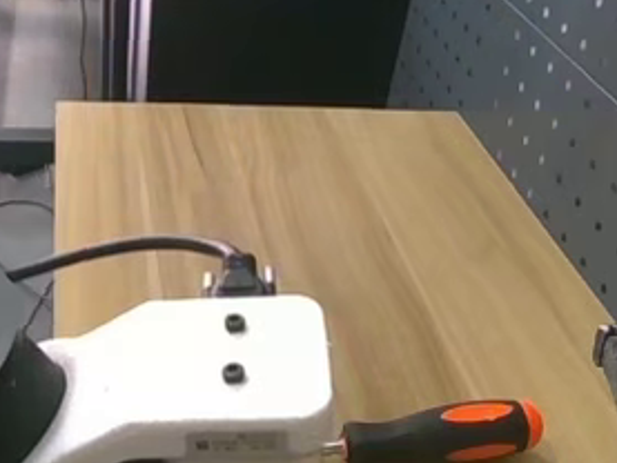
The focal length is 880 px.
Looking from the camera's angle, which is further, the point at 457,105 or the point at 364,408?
the point at 457,105

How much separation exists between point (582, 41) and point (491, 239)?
0.384 ft

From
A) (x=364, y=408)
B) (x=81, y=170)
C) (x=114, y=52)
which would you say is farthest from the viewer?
(x=114, y=52)

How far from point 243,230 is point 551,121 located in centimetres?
19.1

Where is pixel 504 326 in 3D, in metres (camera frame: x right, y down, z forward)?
(0.096, 0.048, 0.446)

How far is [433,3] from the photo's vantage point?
2.283 feet

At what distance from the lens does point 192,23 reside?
0.86 meters

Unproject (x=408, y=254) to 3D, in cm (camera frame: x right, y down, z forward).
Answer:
(5.3, 1.3, 48.6)

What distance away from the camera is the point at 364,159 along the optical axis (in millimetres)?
568

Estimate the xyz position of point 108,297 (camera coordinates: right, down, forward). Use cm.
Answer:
(-9.8, 3.2, 41.9)

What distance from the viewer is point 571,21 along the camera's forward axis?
508 millimetres

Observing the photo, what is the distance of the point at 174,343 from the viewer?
22.4 centimetres

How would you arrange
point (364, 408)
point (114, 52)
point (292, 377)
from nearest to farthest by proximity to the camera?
point (292, 377), point (364, 408), point (114, 52)

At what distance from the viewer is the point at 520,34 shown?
56.6 centimetres

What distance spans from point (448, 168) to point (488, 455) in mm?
252

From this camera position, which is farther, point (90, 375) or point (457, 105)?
point (457, 105)

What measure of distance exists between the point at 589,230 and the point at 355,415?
18.5 cm

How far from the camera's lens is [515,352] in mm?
430

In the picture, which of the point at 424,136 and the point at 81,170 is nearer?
the point at 81,170

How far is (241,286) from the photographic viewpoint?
261mm

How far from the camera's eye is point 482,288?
1.539ft

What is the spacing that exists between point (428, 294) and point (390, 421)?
0.378 feet

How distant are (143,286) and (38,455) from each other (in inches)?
8.87
